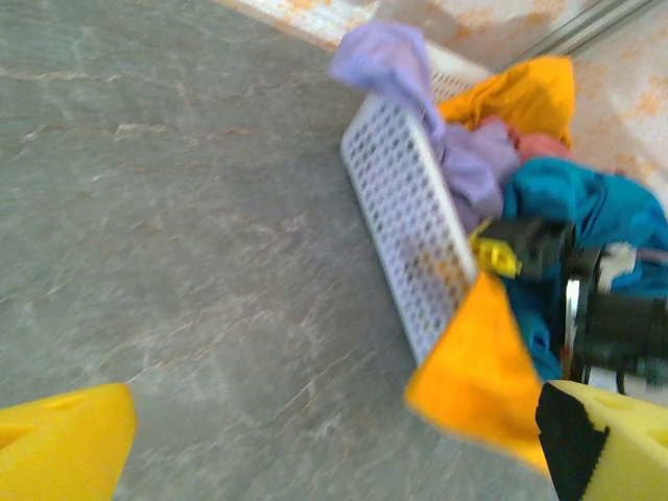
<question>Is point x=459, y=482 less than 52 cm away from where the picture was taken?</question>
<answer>yes</answer>
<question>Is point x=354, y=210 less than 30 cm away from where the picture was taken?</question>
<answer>no</answer>
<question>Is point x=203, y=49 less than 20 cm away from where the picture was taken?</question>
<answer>no</answer>
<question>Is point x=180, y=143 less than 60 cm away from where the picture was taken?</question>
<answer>yes</answer>
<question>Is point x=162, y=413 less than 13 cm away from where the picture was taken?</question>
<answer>no</answer>
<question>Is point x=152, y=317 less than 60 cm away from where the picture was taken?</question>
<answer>yes</answer>
